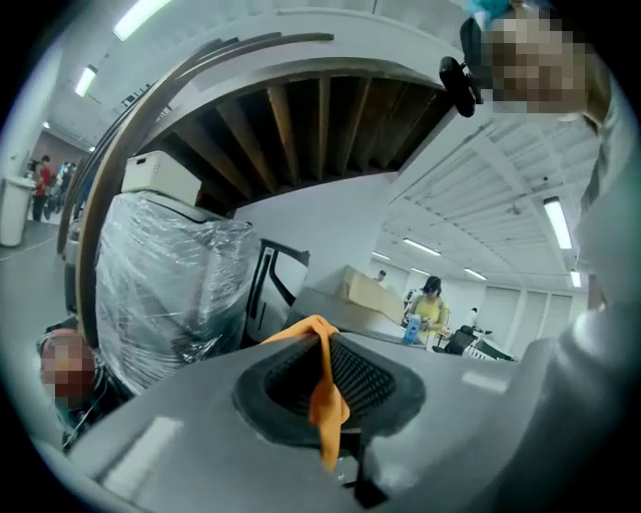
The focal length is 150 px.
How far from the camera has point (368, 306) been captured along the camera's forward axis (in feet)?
3.40

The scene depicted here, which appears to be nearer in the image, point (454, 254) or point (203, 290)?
point (203, 290)

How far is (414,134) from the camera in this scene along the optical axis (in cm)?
107.9

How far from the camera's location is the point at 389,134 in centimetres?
109.4

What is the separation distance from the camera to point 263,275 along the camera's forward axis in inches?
43.53

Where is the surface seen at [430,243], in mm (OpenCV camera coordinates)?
(2710, -357, 3304)

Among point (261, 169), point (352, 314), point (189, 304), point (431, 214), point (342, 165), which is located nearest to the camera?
point (189, 304)

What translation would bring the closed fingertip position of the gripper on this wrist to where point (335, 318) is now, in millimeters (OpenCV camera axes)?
(43, 183, 459)

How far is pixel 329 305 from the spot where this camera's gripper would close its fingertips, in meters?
0.66

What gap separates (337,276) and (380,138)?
1440mm

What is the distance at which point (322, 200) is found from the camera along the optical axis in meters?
1.63

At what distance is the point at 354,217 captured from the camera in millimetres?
1676

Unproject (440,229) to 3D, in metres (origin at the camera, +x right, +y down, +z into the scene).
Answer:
(2.375, -0.570, 2.556)

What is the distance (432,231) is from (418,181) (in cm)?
178.6

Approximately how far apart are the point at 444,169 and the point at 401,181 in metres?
0.55

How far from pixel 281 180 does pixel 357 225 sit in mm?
978

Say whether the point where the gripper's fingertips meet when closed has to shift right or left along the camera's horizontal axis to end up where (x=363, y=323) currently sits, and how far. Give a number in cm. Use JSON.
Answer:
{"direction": "right", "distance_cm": 17.0}

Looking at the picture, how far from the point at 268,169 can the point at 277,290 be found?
3.559 feet

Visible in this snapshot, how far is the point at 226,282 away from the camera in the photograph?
0.47 m

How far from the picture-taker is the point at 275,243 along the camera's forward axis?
1166 millimetres

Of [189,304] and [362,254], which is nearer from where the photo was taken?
[189,304]

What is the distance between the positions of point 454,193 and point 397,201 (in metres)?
0.93

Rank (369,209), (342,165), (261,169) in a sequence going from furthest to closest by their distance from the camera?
1. (369,209)
2. (342,165)
3. (261,169)

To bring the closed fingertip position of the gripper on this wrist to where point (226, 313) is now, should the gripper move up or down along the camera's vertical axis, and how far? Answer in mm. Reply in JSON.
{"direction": "down", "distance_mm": 155}

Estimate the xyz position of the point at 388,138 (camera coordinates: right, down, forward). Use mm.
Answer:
(628, -1137, 1144)

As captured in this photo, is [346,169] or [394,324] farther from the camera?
[346,169]

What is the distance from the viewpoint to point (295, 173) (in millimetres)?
1390
